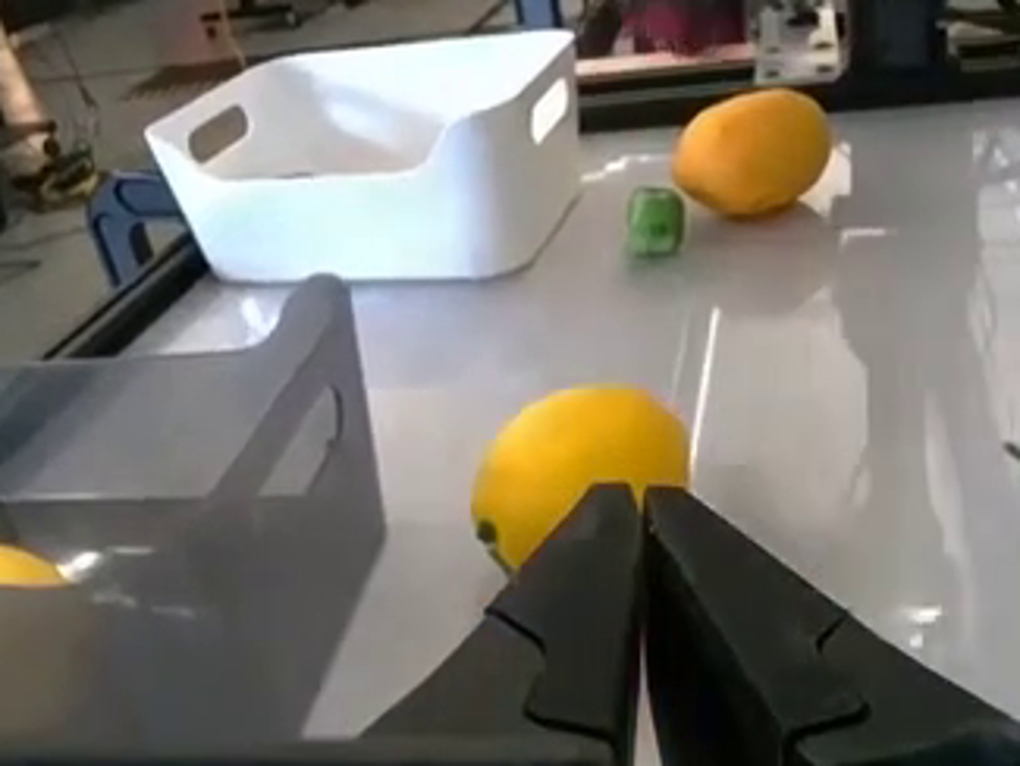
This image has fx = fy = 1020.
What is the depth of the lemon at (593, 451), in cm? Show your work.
Physical size ≈ 6.2 cm
Endpoints: (471, 513), (670, 413)
Size in the image = √((670 - 471)² + (513 - 413)²) = 223 px
Depth = focal length · physical size / size in the image = 1020 · 6.2 / 223 = 28.4 cm
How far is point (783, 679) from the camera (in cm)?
6.4
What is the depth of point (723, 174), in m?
0.465
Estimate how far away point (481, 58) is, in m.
0.551
